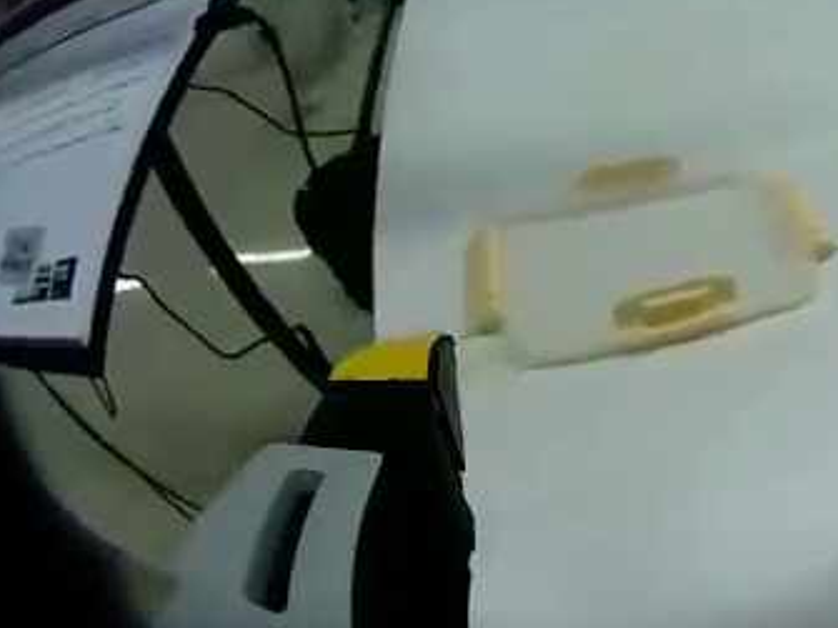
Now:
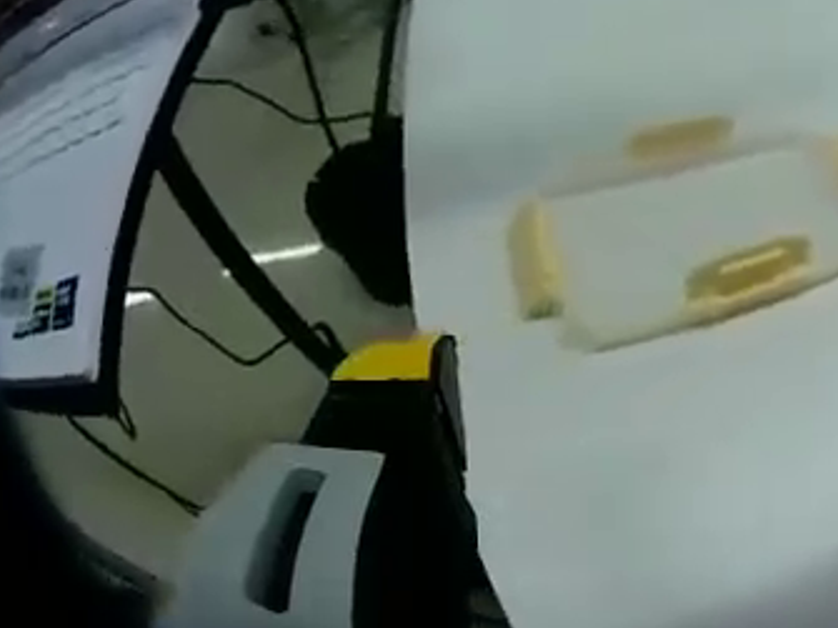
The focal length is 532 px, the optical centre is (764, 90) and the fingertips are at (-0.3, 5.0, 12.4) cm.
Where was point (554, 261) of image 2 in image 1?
[499, 283]
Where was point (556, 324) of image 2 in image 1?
[498, 341]
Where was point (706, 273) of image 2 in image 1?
[632, 306]
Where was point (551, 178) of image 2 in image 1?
[509, 205]
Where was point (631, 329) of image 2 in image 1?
[564, 351]
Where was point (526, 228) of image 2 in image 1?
[479, 251]
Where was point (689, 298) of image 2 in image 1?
[617, 328]
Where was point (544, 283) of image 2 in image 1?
[490, 303]
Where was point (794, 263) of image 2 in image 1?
[721, 301]
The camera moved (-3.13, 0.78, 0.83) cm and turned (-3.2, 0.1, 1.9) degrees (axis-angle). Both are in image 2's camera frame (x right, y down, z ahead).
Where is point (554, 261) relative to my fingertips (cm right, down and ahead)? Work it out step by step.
In image 1: (499, 283)
Lens distortion: too large to triangulate
Depth: about 24.4 cm
Right of the camera: about -10.6 cm
Down from the camera: about 8.6 cm
From the fingertips = (right, down, depth) - fingertips = (-10.6, 8.6, 24.4) - (-0.3, 5.0, 12.4) = (-10.3, 3.6, 12.0) cm
Would closing now pinch that exact spot? no
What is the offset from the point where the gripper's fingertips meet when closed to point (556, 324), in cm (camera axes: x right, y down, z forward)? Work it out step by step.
In image 1: (498, 341)
Lens distortion: too large to triangulate
Depth: about 21.7 cm
Right of the camera: about -9.7 cm
Down from the camera: about 10.9 cm
From the fingertips = (right, down, depth) - fingertips = (-9.7, 10.9, 21.7) - (-0.3, 5.0, 12.4) = (-9.4, 5.9, 9.3) cm
Would closing now pinch that exact spot? no
